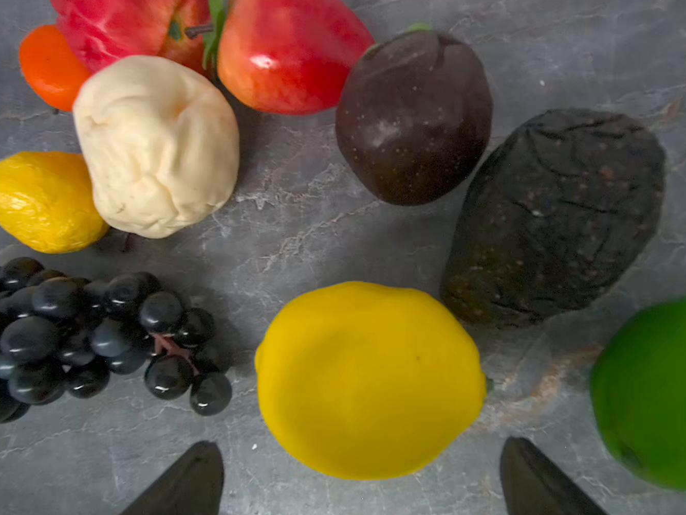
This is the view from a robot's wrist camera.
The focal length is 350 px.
Depth reading at the surface at (269, 392)?
A: 3.5 cm B: 12.0 cm C: 1.9 cm D: 6.5 cm
Answer:
B
Depth reading at the surface at (102, 411)?
A: 10.3 cm B: 20.5 cm
Answer:
B
Depth reading at the surface at (319, 514)?
A: 16.3 cm B: 30.8 cm
Answer:
A
Depth reading at the surface at (397, 514)?
A: 26.7 cm B: 15.3 cm
Answer:
B
